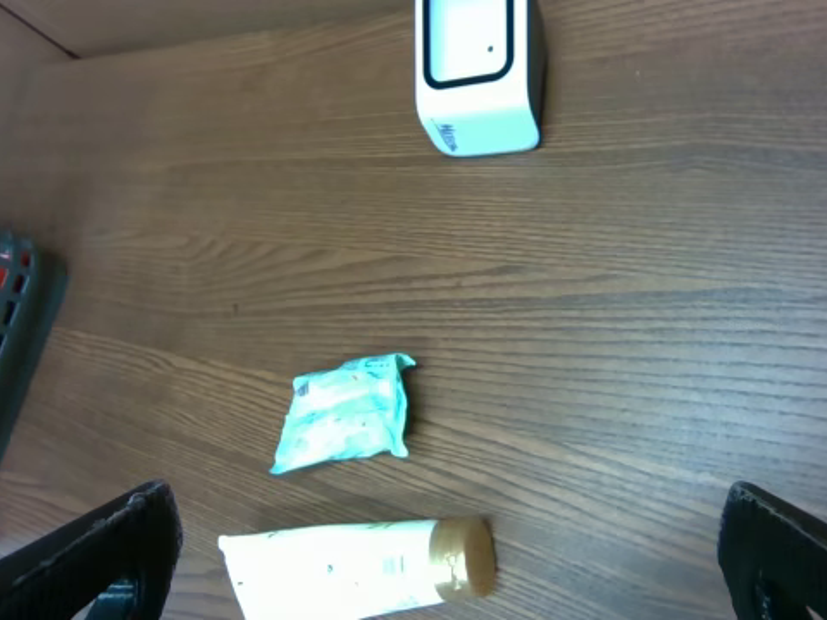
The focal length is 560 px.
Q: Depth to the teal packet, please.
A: 16.4 in
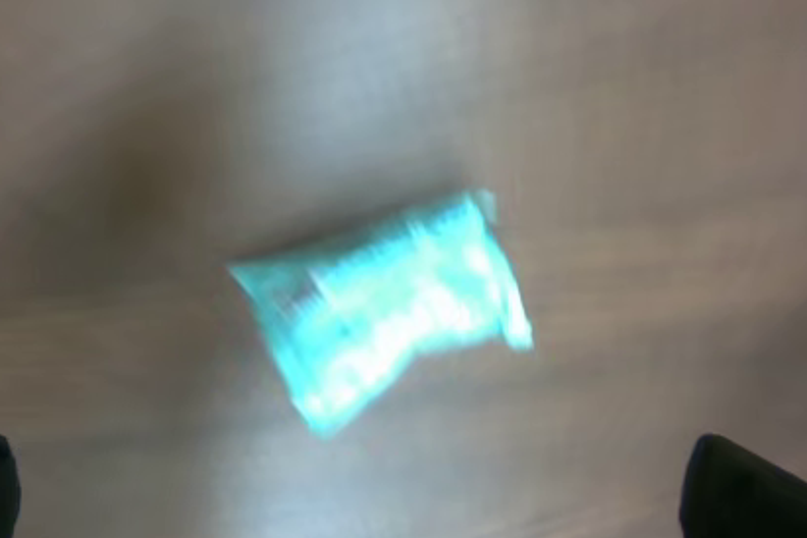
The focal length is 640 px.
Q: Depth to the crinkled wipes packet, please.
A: 11.6 in
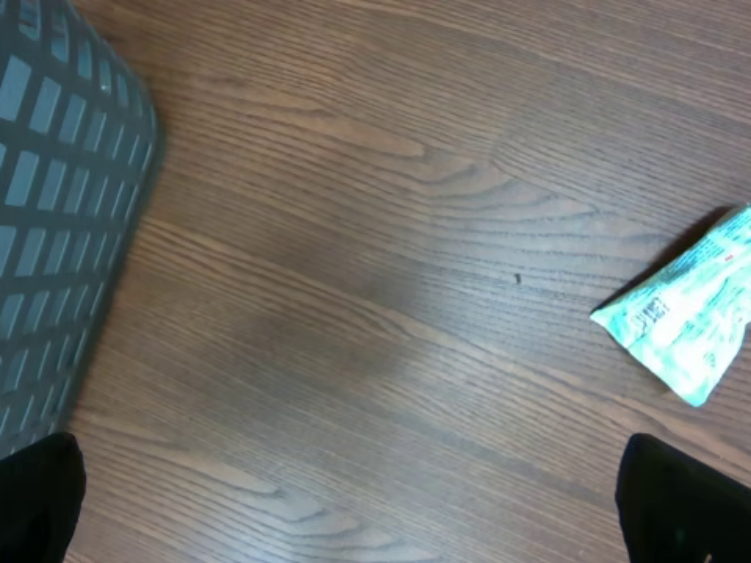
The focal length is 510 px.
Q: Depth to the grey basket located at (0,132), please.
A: 8.6 in
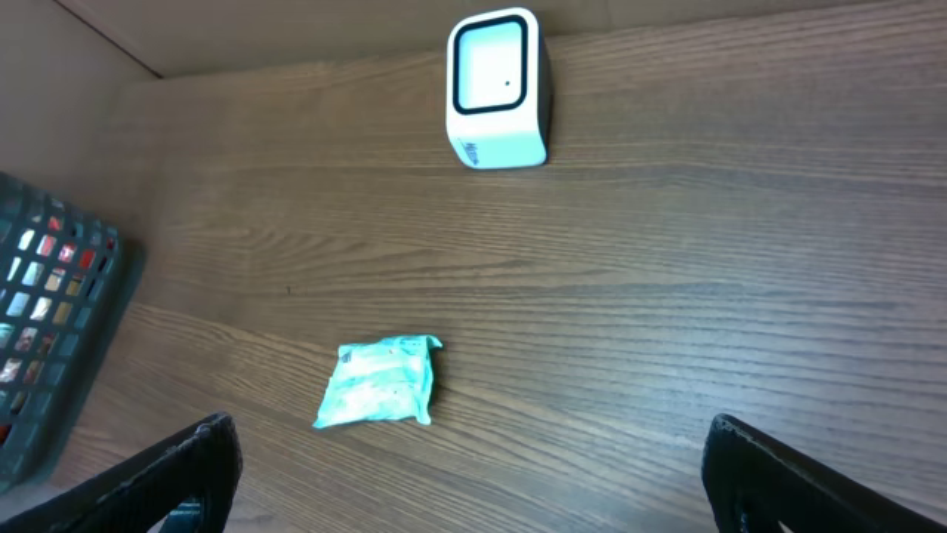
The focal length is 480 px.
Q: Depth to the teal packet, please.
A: 16.8 in
